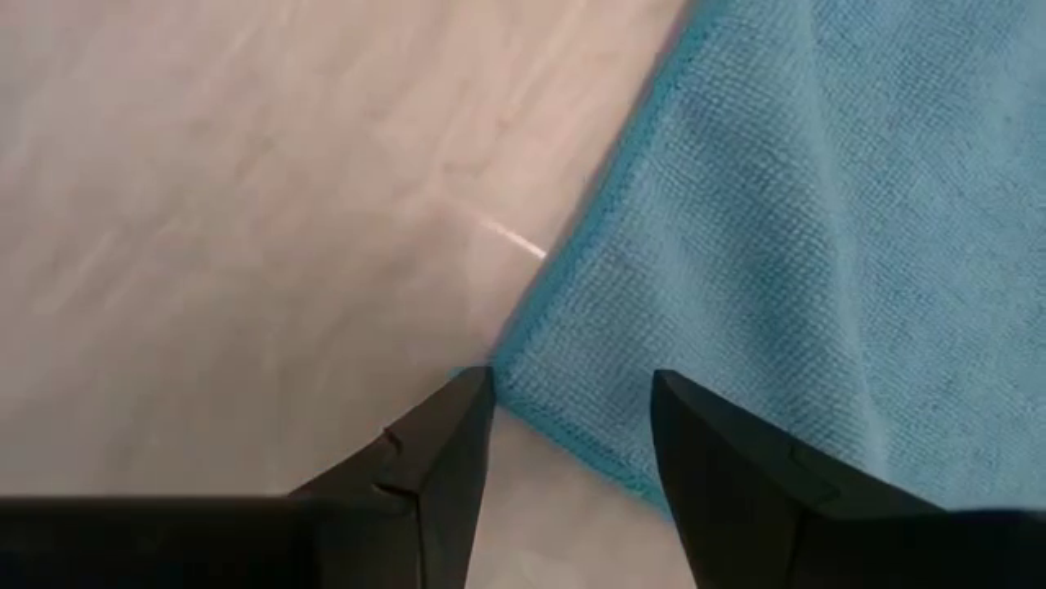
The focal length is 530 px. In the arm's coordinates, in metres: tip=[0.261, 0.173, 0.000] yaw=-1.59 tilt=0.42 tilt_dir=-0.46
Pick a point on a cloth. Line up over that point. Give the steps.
Cloth: at (574, 380)
Where the gripper would land: (568, 383)
Error right in the picture ≈ 0.002 m
Error up in the picture ≈ 0.001 m
Picture right, in the arm's axes = (cos(yaw), sin(yaw)) = (cos(-1.59), sin(-1.59)) = (-0.019, -1.000)
Picture up, in the arm's axes = (-sin(yaw), cos(yaw)) = (1.000, -0.019)
Move = error right × picture right + error up × picture up = 0.002 × (-0.019, -1.000) + 0.001 × (1.000, -0.019) = (0.001, -0.002) m
New position = tip + move = (0.261, 0.173) + (0.001, -0.002) = (0.262, 0.171) m
Distance to move = √(0.001² + (-0.002)²) = 0.002 m
Already lined up (within 0.02 m)? 0.002 < 0.02, so yes
